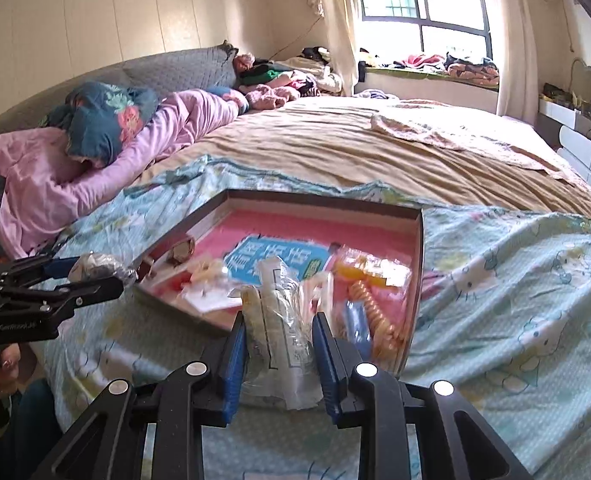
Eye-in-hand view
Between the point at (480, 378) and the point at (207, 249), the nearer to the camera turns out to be the point at (480, 378).
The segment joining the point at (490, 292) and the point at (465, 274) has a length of 3.6cm.
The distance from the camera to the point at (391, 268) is 24.6cm.
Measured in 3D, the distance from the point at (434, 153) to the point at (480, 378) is 55.0cm.
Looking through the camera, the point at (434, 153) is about 55.1cm away.
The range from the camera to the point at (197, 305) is 20.8cm.
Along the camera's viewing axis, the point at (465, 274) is 23.1cm out.
